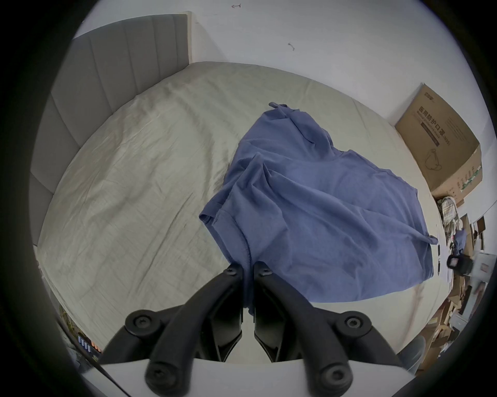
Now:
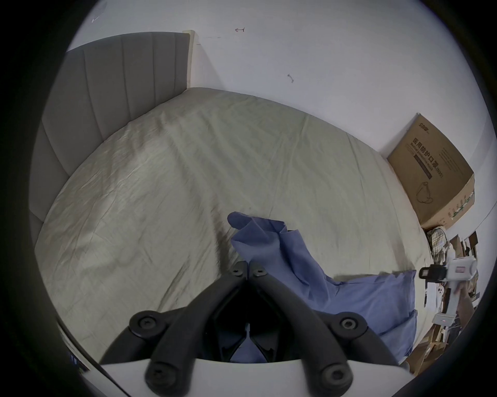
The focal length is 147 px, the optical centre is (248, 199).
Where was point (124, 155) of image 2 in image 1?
[135, 117]
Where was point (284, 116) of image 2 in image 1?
[288, 80]
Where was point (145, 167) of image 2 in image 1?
[157, 121]
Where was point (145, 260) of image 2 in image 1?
[155, 191]
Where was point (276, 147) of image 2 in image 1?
[281, 101]
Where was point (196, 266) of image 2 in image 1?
[206, 190]
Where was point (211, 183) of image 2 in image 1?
[221, 125]
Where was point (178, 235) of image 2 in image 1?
[189, 165]
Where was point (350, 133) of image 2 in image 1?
[356, 99]
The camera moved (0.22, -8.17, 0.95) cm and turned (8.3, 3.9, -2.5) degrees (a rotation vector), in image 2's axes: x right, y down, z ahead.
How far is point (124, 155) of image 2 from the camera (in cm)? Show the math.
Match in image 1: (135, 117)
Lens distortion: too large to triangulate
Depth by eye ≈ 27.1 cm
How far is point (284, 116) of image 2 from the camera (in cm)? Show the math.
Match in image 1: (288, 80)
Lens distortion: too large to triangulate
Depth by eye ≈ 57.7 cm
